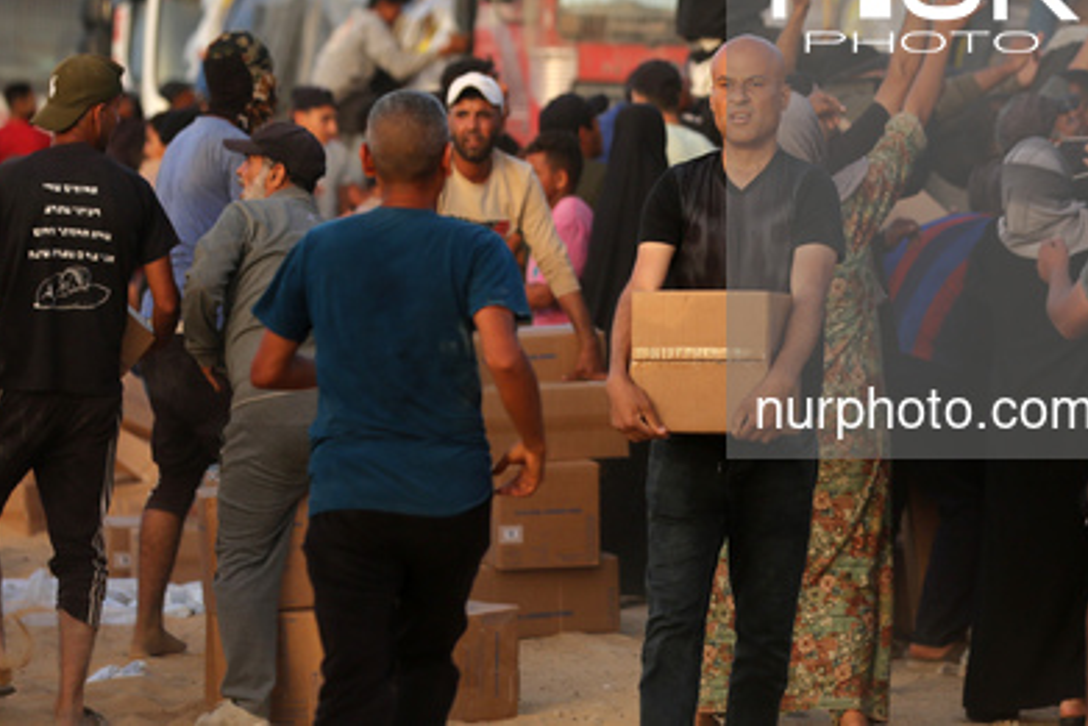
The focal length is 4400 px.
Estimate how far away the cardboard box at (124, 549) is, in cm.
1779.7
